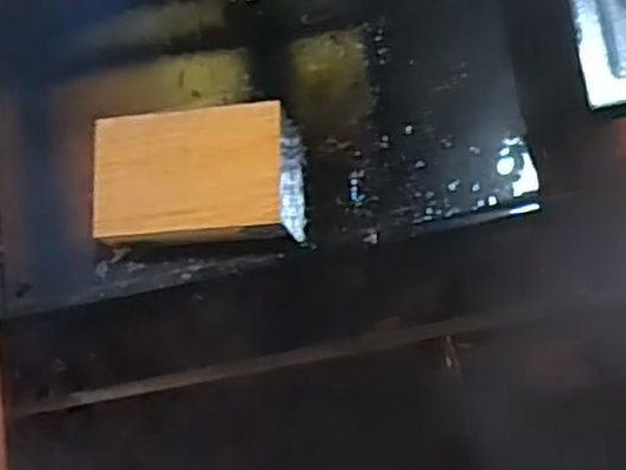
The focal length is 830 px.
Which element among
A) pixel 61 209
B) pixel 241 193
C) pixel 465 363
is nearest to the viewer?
pixel 241 193

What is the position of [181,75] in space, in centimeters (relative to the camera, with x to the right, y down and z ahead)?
(-11.8, -14.2, 77.0)

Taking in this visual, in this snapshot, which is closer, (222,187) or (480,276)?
(222,187)

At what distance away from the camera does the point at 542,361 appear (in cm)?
144.3

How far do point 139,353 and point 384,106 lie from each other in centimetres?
90.4

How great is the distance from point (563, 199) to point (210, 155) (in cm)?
91.9

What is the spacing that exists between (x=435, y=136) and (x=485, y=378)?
867 millimetres

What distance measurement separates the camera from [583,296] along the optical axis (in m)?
1.44

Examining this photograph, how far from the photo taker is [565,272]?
1.45 metres

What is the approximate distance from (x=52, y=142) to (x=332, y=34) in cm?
27.5

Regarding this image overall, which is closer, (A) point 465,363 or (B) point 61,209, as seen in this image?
(B) point 61,209

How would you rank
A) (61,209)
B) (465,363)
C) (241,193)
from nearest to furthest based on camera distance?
(241,193) → (61,209) → (465,363)

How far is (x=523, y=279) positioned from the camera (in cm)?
146.9

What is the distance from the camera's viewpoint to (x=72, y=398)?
148.9cm

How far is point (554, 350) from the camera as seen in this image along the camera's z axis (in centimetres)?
144.1

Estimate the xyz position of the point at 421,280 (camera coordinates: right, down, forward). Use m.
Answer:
(0.196, 0.083, 1.484)

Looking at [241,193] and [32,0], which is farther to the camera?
[32,0]

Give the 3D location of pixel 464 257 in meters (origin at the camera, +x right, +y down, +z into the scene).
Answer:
(0.273, 0.043, 1.478)

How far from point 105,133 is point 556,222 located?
37.74 inches

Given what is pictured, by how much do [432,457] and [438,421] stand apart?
6.6 cm

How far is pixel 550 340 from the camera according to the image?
144.4 centimetres

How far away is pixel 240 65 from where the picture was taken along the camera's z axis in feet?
2.52

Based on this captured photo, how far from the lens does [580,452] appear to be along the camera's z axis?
1389mm
